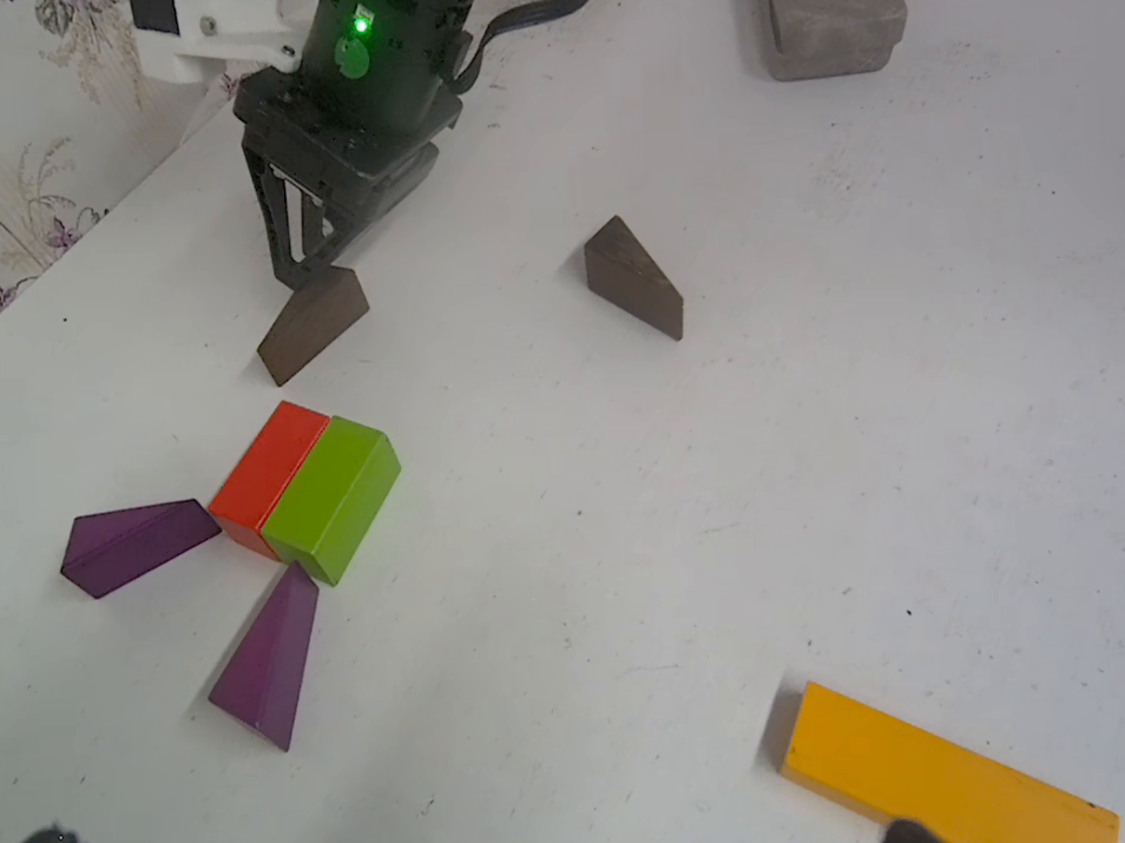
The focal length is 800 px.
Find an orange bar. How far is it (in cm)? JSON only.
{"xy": [1038, 835], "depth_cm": 23.8}
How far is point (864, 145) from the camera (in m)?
0.435
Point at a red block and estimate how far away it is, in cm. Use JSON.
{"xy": [244, 506], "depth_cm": 34.3}
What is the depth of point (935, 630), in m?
0.289
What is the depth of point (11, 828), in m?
0.314
